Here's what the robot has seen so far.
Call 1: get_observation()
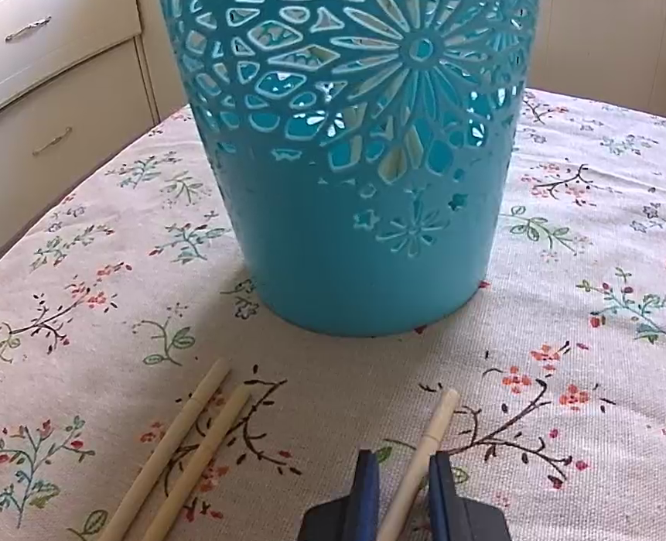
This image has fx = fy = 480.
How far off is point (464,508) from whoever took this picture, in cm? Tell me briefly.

About 8.5 cm.

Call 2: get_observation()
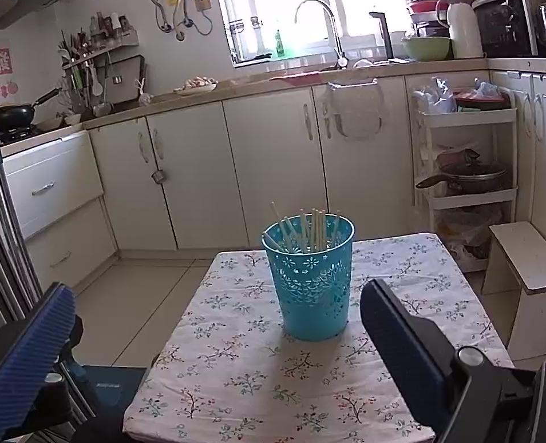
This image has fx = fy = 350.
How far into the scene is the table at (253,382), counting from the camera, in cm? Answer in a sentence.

The depth is 43.9 cm.

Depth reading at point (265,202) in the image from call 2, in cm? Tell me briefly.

Around 149.9 cm.

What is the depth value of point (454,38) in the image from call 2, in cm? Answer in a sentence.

It's about 115.5 cm away.

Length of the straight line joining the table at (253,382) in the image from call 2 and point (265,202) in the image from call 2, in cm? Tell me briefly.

Estimated: 110.2 cm.

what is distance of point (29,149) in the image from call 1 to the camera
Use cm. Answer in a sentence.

I'd say 104.8 cm.

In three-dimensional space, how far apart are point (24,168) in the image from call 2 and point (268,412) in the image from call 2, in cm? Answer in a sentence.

I'd say 125.4 cm.

